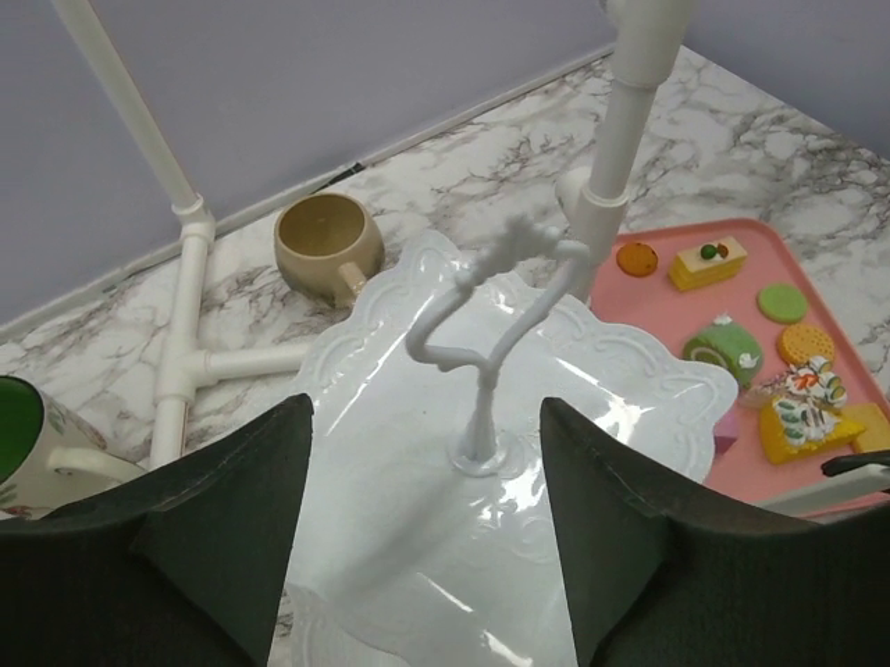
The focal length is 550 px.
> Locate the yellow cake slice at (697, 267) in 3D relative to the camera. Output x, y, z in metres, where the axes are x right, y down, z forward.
(0.237, -0.070, 0.519)
